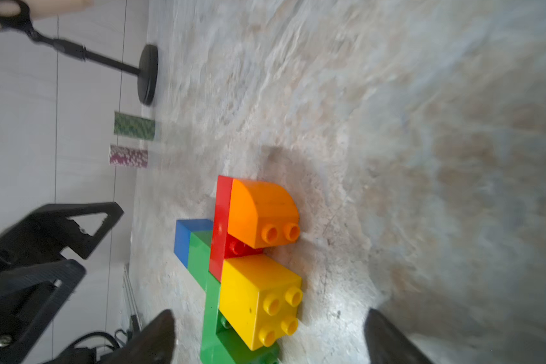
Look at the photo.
Sideways, where's the small green brick at pixel 200,237 compared to the fingertips? Use meters.
Answer: left by 0.055 metres
How far should I advance the hand so its fingertips are level with the yellow brick at pixel 260,287? Use meters.
Answer: 0.018 metres
If the hand keeps moving straight where it points, how far until the fingertips are level with the small green brick at pixel 200,237? Use meters.
Answer: 0.080 metres
